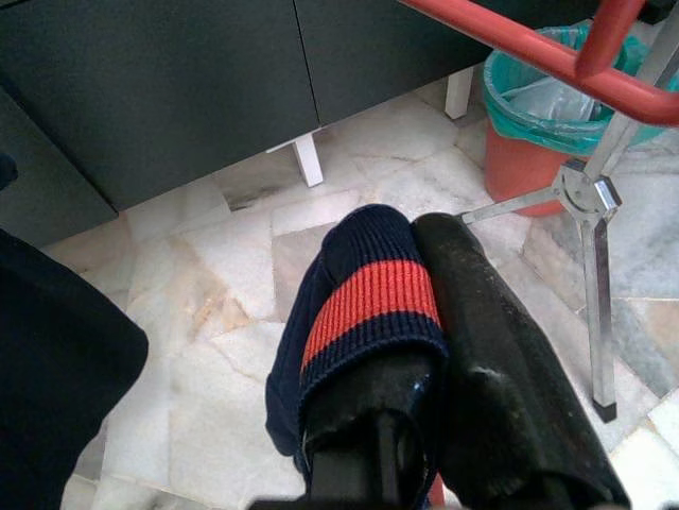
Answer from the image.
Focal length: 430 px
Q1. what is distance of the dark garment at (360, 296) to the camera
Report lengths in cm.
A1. 6.3 centimeters

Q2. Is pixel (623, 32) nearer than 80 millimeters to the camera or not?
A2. No

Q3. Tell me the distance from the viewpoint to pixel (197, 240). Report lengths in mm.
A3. 899 millimeters

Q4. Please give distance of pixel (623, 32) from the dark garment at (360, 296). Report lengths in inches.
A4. 8.0 inches

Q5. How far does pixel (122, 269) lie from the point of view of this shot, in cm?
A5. 88.5 centimeters

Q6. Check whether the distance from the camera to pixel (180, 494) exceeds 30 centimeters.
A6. Yes

